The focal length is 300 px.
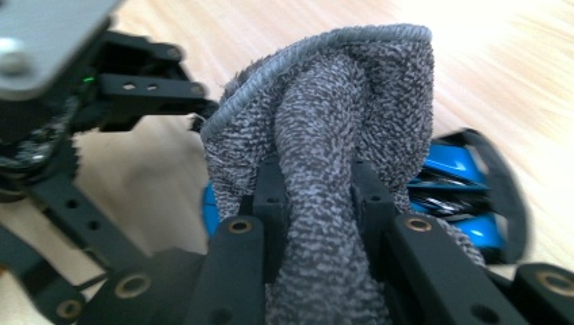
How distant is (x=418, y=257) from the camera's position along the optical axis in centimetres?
5.6

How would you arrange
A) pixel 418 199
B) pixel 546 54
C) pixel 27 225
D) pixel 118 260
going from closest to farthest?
pixel 118 260, pixel 418 199, pixel 27 225, pixel 546 54

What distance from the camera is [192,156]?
0.609 feet

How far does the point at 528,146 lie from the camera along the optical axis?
0.600ft

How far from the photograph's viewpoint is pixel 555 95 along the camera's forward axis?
20.3cm

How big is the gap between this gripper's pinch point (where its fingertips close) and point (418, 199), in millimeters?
59

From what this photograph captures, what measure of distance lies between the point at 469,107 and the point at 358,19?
116 millimetres

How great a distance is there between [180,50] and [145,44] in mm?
18

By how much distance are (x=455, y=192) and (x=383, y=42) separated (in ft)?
0.292

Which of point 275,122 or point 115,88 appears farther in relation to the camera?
point 115,88

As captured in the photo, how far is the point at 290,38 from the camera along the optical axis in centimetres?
23.8

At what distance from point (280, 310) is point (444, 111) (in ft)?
0.608

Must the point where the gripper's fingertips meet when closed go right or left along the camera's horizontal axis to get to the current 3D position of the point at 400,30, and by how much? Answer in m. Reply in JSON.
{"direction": "right", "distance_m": 0.023}

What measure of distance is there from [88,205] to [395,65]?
0.112 metres

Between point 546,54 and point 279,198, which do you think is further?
point 546,54

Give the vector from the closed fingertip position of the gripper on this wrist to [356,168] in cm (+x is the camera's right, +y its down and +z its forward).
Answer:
(1.2, -0.5, -2.6)

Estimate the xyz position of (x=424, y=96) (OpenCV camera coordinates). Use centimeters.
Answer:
(4.2, -2.0, 8.8)

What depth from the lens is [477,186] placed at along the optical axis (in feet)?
0.452

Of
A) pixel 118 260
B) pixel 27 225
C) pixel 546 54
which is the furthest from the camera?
pixel 546 54

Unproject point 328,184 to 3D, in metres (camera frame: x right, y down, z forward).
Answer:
(0.010, 0.006, 0.073)

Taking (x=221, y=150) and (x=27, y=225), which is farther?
(x=27, y=225)

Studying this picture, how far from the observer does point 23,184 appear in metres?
0.095

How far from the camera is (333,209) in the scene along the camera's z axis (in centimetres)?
7.0

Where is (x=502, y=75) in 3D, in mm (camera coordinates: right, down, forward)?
(158, -64, 213)

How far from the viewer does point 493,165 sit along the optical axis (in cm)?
14.1

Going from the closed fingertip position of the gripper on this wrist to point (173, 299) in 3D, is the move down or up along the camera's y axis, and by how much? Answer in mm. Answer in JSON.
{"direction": "down", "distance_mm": 19}

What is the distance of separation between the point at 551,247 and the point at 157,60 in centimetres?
22.1
